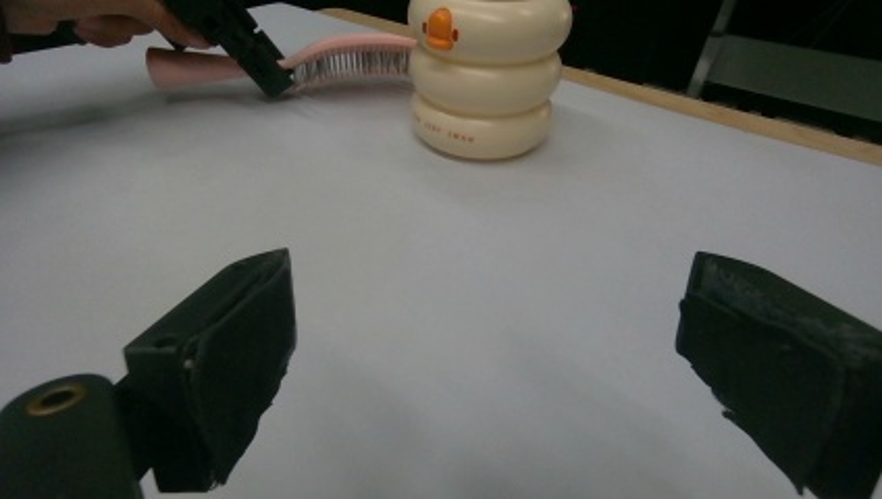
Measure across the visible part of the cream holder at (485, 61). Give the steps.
Real span ~ 9.2 cm
Opposite edges: (412, 80), (558, 80)
Span in pixels = 558 - 412 = 146 px
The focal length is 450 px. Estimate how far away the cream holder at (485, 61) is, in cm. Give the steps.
Depth = focal length * real span / span in pixels = 450 * 9.2 / 146 = 28.4 cm
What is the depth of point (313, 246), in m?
0.24
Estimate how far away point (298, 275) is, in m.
0.22
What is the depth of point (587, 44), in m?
1.89
